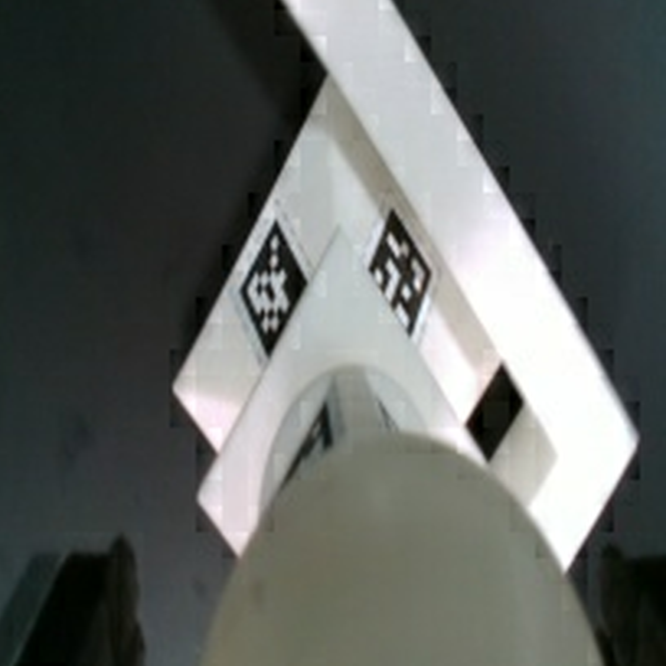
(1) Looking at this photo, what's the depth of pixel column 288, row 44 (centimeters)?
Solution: ~17.9 cm
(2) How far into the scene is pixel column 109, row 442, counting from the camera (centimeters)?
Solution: ~19.9 cm
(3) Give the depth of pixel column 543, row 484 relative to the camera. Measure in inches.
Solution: ~7.0 in
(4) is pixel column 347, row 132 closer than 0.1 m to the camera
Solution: no
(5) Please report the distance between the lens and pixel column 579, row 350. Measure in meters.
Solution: ~0.169 m
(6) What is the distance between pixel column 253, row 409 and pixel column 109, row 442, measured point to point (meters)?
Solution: ~0.092 m
